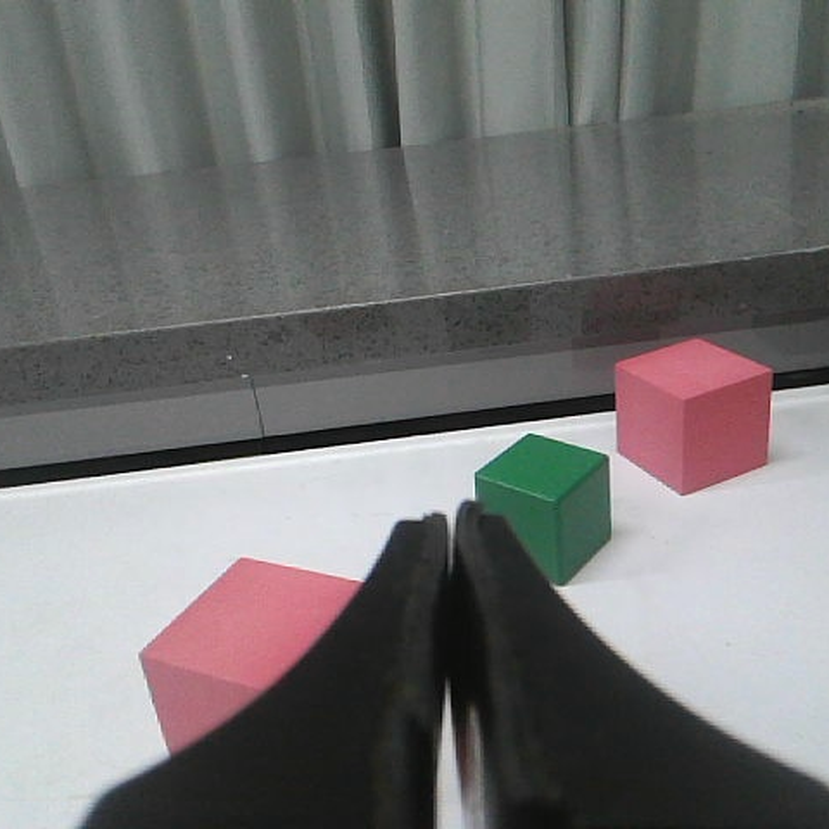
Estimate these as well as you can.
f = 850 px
the green cube at column 548, row 484 approach depth from fingertips: 260 mm
the green cube at column 548, row 484 offset from gripper (L/R): 51 mm to the right
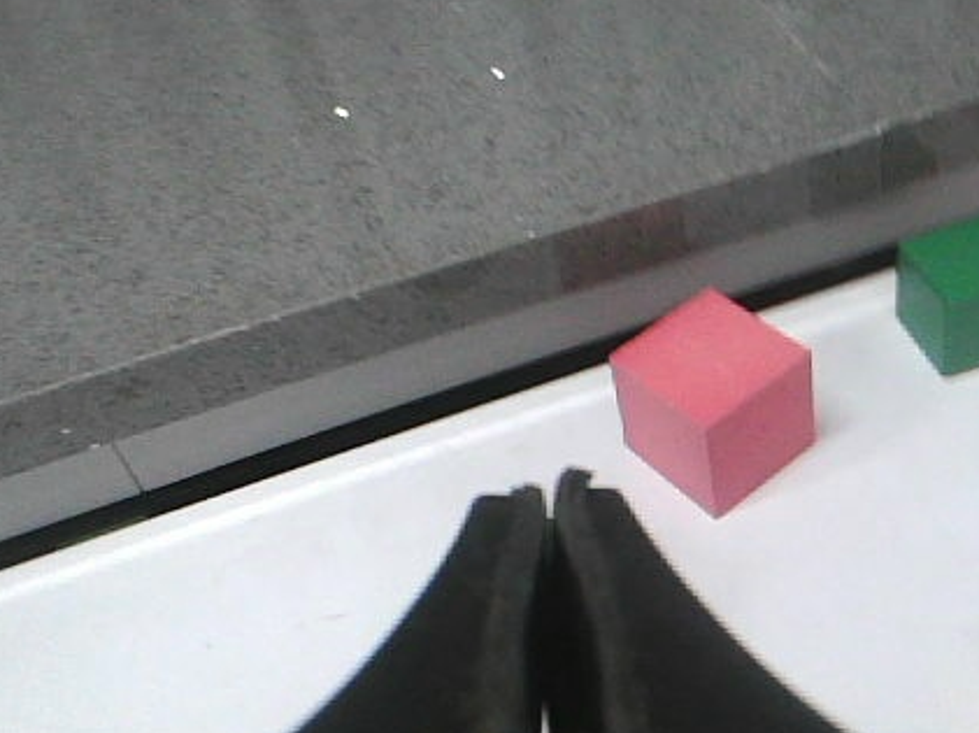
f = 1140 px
the green cube approach depth from fingertips: 366 mm
the green cube offset from gripper (L/R): 190 mm to the right
